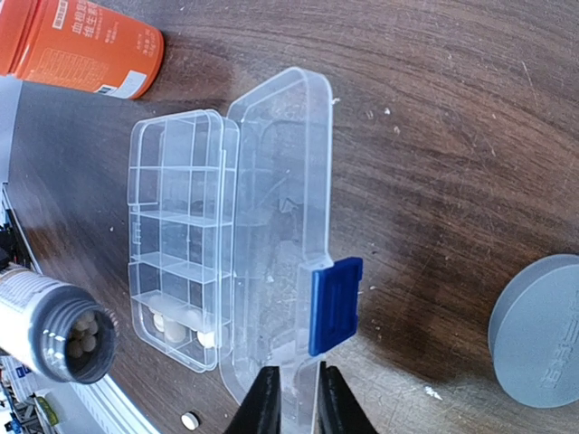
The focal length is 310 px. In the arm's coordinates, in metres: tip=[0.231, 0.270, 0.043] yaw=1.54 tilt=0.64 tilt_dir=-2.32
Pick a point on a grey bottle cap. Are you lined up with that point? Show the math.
Grey bottle cap: at (534, 325)
Spot straight below the gripper: (298, 378)
Gap right in the image ~ 0.073 m
Gap up in the image ~ 0.020 m
Image right, in the arm's axes = (cos(yaw), sin(yaw)) = (cos(1.54), sin(1.54)) = (0.031, 1.000)
Image up, in the arm's axes = (-sin(yaw), cos(yaw)) = (-1.000, 0.031)
Move = gap right * image right + gap up * image up = 0.073 * (0.031, 1.000) + 0.020 * (-1.000, 0.031) = (-0.018, 0.074) m
New position = tip + move = (0.231, 0.270) + (-0.018, 0.074) = (0.213, 0.344) m
Length of the move = sqrt((-0.018)**2 + 0.074**2) = 0.076 m
Lined up (within 0.02 m)? 0.076 >= 0.02, so no
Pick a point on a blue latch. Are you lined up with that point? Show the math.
Blue latch: at (336, 284)
Spot straight below the gripper: (298, 378)
Gap right in the image ~ 0.016 m
Gap up in the image ~ 0.037 m
Image right, in the arm's axes = (cos(yaw), sin(yaw)) = (cos(1.54), sin(1.54)) = (0.031, 1.000)
Image up, in the arm's axes = (-sin(yaw), cos(yaw)) = (-1.000, 0.031)
Move = gap right * image right + gap up * image up = 0.016 * (0.031, 1.000) + 0.037 * (-1.000, 0.031) = (-0.037, 0.017) m
New position = tip + move = (0.231, 0.270) + (-0.037, 0.017) = (0.194, 0.287) m
Length of the move = sqrt((-0.037)**2 + 0.017**2) = 0.041 m
Lined up (within 0.02 m)? 0.041 >= 0.02, so no
